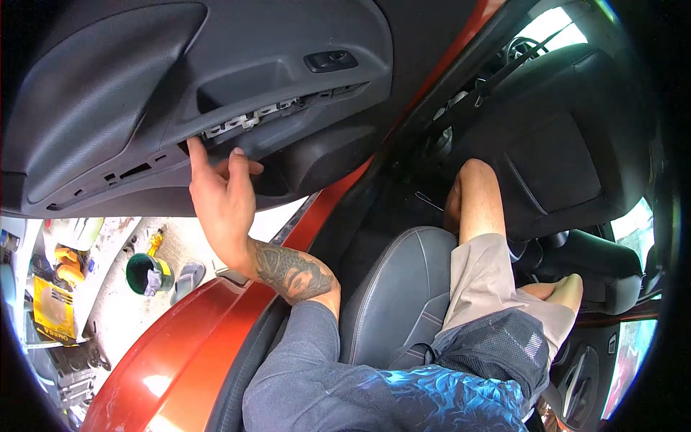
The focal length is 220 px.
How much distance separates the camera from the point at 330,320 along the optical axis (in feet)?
0.964

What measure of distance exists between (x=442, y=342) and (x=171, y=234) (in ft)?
3.640

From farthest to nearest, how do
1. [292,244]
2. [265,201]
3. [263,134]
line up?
[292,244], [265,201], [263,134]

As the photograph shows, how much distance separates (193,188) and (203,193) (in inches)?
0.61

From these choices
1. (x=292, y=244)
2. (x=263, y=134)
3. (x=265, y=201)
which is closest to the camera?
(x=263, y=134)

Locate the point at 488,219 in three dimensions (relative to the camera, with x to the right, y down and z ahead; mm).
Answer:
(324, 5, 382)

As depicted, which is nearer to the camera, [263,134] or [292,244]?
[263,134]

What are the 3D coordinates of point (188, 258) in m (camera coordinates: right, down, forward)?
(-0.673, 0.189, 0.843)

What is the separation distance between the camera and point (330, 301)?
34.4cm

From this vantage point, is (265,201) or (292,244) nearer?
(265,201)

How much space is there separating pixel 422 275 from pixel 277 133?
357 millimetres

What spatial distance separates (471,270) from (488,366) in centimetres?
19.7

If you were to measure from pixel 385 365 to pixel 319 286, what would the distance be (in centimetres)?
20.0

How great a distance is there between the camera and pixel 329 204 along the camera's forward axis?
67.0cm

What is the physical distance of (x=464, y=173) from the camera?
45.9 cm

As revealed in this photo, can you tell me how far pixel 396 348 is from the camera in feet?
1.151

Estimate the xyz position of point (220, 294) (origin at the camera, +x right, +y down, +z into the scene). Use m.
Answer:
(-0.218, 0.149, 0.364)

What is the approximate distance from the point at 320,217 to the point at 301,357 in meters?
0.463

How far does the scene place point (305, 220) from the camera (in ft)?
2.135

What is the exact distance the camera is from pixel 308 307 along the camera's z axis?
11.97 inches

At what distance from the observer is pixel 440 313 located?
39.7cm

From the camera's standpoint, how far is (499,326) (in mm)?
268
